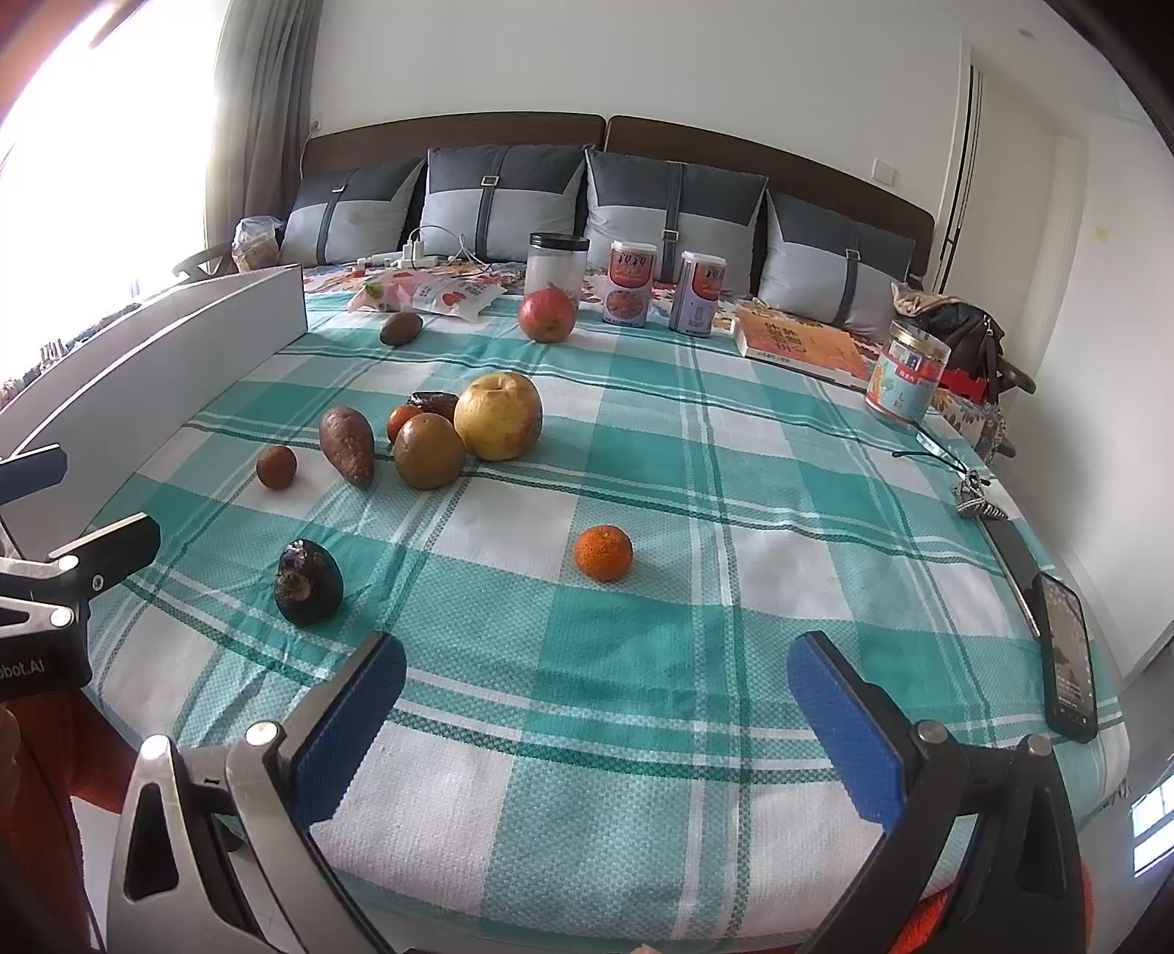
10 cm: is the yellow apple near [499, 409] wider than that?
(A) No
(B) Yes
A
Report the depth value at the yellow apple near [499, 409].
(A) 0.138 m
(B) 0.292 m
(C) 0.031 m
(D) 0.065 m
B
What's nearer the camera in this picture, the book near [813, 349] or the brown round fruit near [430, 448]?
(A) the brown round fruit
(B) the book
A
